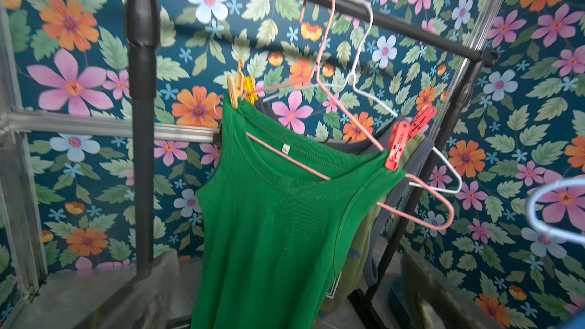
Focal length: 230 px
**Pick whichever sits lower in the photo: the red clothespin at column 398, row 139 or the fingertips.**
the fingertips

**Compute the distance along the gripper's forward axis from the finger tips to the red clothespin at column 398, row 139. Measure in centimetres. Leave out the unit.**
17.4

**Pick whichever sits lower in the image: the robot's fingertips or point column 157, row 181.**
the robot's fingertips

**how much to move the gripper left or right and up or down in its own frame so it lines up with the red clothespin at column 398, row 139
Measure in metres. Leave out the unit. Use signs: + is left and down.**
-0.123, 0.039

